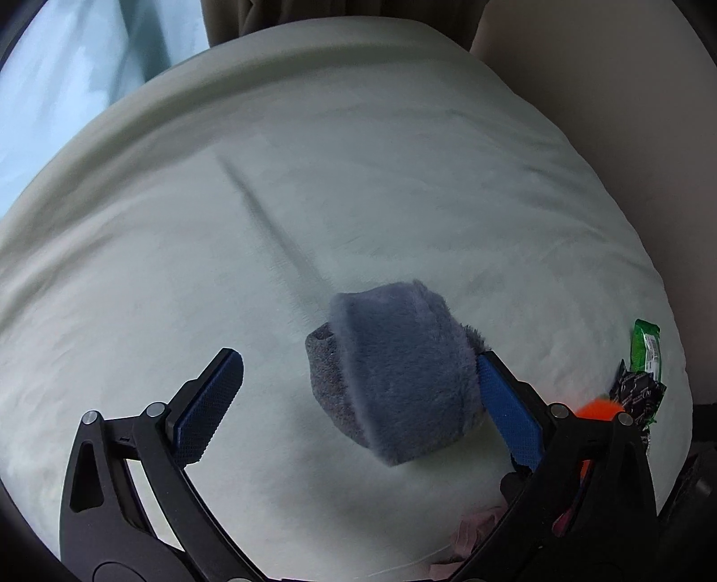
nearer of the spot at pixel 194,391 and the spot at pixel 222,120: The spot at pixel 194,391.
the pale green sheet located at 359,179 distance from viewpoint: 186 millimetres.
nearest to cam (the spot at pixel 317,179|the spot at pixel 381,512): The spot at pixel 381,512.
